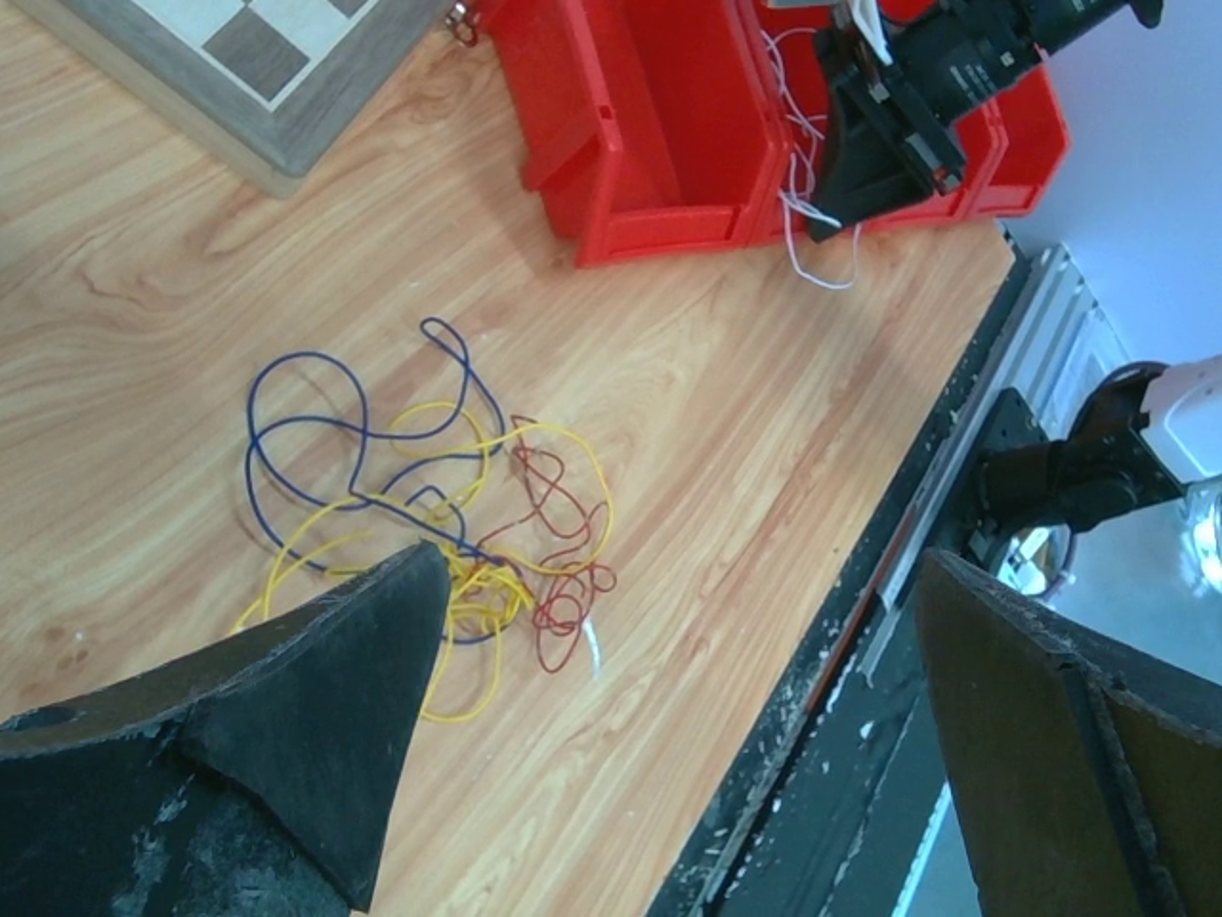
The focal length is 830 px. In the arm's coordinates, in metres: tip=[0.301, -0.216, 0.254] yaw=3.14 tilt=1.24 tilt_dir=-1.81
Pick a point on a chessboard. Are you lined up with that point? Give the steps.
Chessboard: at (260, 71)
Where the gripper would land if it went straight down: (343, 634)
Offset right in the picture ≈ -0.067 m
Offset up in the picture ≈ 0.225 m
Picture right, in the arm's axes = (cos(yaw), sin(yaw)) = (cos(3.14), sin(3.14)) = (-1.000, 0.002)
Picture up, in the arm's axes = (-sin(yaw), cos(yaw)) = (-0.002, -1.000)
Move = offset right × picture right + offset up × picture up = -0.067 × (-1.000, 0.002) + 0.225 × (-0.002, -1.000) = (0.067, -0.225) m
Goal = tip + move = (0.301, -0.216) + (0.067, -0.225) = (0.368, -0.441) m
Length of the move = √(0.067² + (-0.225)²) = 0.235 m
Lined up (within 0.02 m)? 0.235 ≥ 0.02, so no
